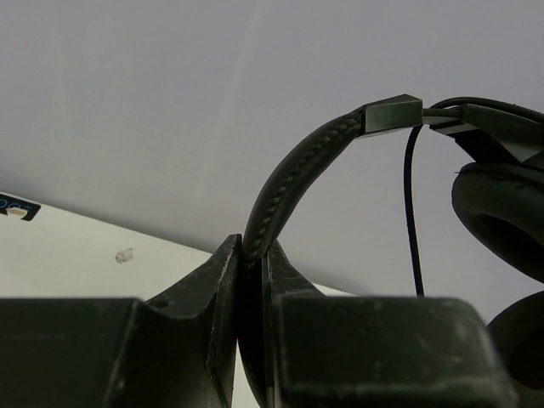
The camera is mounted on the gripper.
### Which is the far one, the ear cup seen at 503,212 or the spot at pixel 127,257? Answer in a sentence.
Of the ear cup seen at 503,212 and the spot at pixel 127,257, the more remote from the camera is the spot at pixel 127,257.

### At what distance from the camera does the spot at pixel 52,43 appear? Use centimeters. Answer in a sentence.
The spot at pixel 52,43 has a depth from the camera of 35.6 centimeters.

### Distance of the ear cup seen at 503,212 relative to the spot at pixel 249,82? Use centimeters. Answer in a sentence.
Measured point to point, the spot at pixel 249,82 and the ear cup seen at 503,212 are 29.9 centimeters apart.

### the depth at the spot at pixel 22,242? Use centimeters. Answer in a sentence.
Looking through the camera, the spot at pixel 22,242 is about 49.8 centimeters away.

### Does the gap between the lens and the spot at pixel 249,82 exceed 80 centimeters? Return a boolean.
False

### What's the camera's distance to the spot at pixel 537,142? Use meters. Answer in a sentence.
From the viewpoint of this photo, the spot at pixel 537,142 is 0.127 meters away.

